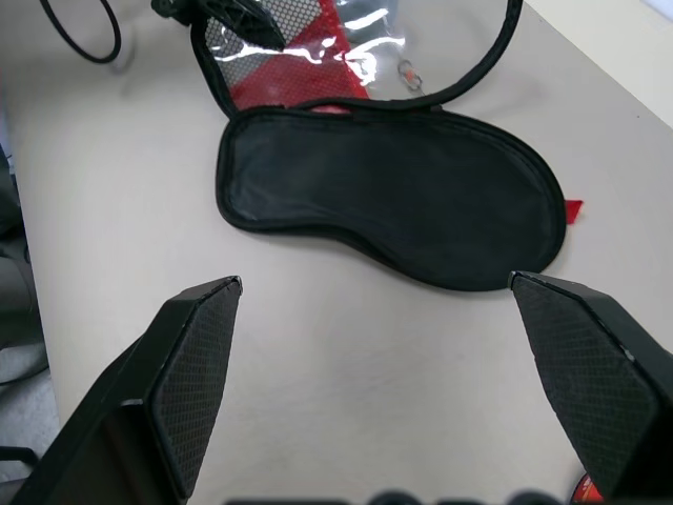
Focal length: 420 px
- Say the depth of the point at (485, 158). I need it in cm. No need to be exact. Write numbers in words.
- Thirty-three centimetres
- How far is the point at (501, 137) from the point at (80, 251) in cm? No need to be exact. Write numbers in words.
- Thirty-two centimetres
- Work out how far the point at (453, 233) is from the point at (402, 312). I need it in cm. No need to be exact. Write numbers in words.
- Seven centimetres
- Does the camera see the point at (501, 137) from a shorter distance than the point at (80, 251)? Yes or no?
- No
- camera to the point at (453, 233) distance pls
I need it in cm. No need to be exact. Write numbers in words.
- Twenty-nine centimetres
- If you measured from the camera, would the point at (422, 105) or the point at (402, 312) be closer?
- The point at (402, 312)
